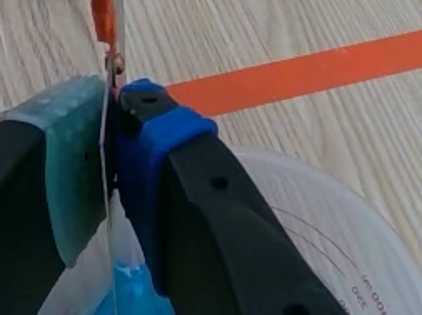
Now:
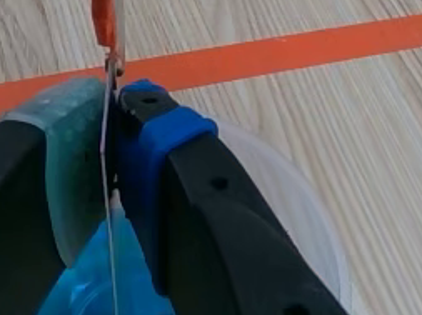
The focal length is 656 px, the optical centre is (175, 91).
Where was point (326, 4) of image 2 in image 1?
[387, 9]
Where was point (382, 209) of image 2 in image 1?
out of view
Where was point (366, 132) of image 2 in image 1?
out of view
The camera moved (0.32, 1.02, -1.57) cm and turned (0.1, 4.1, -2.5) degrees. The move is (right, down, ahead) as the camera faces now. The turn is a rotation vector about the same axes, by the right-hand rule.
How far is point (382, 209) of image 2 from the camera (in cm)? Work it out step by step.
In image 1: out of view, so can't triangulate
Estimated depth: about 27.3 cm
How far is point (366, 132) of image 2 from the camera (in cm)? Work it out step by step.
In image 1: out of view, so can't triangulate
Estimated depth: about 29.4 cm
